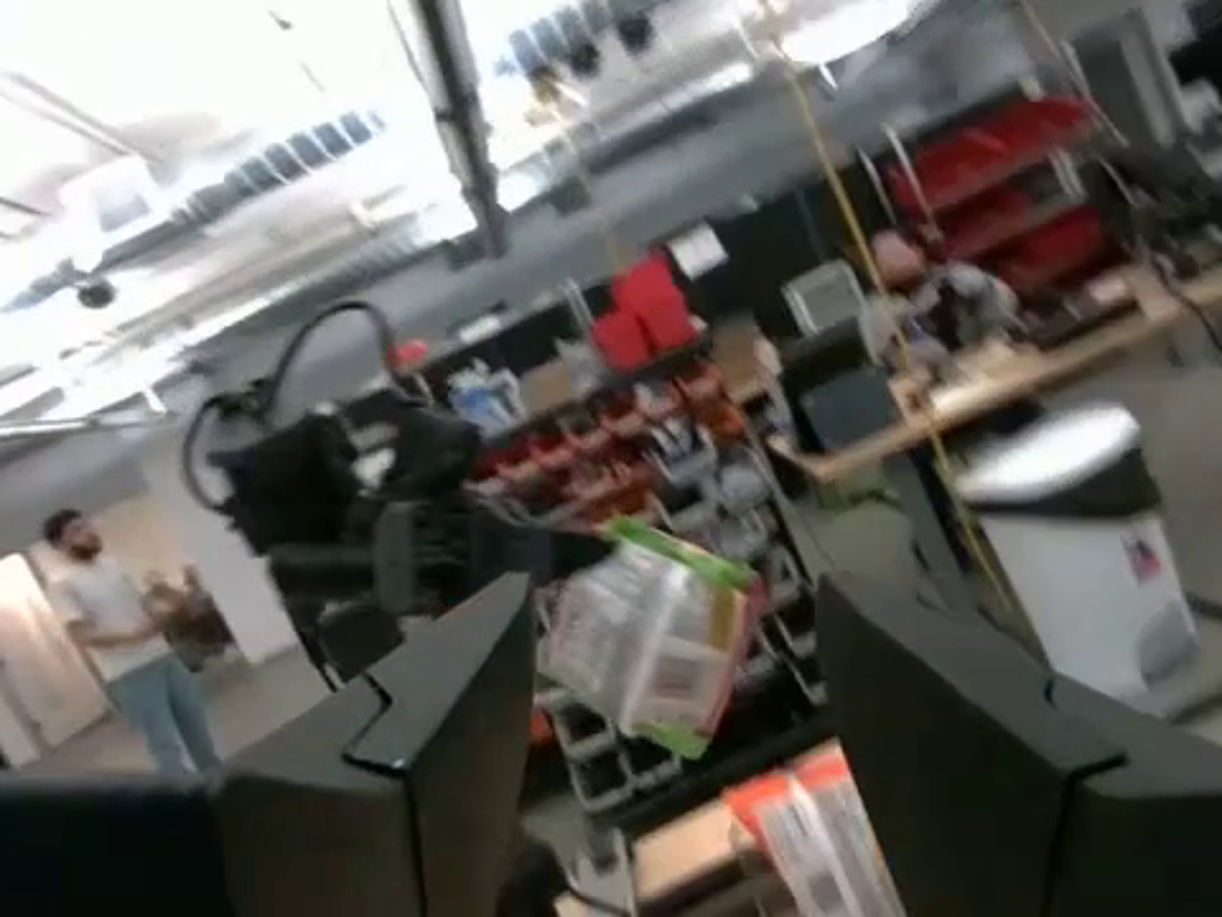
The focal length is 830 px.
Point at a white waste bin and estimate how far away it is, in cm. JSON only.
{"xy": [1057, 487], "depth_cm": 184.5}
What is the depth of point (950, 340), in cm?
268.4
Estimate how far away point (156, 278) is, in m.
4.272
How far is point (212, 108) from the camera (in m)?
3.533
